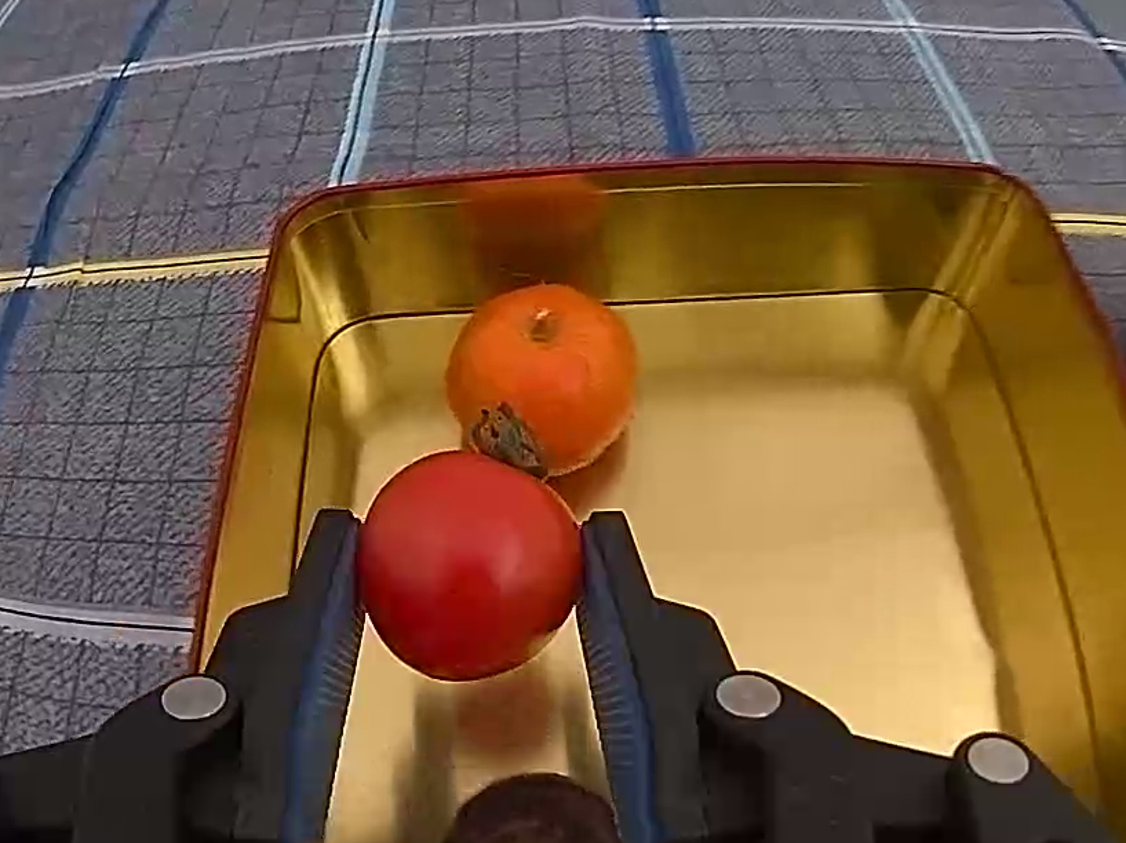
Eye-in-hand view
I need the width of the red fruit near column 466, row 550. Round it. -> approximately 3 centimeters
How far back from the lens is the red fruit near column 466, row 550? Round it. -> approximately 10 centimeters
what's the real distance the red fruit near column 466, row 550 to the gold tin tray near column 879, row 456
Round it. -> approximately 13 centimeters
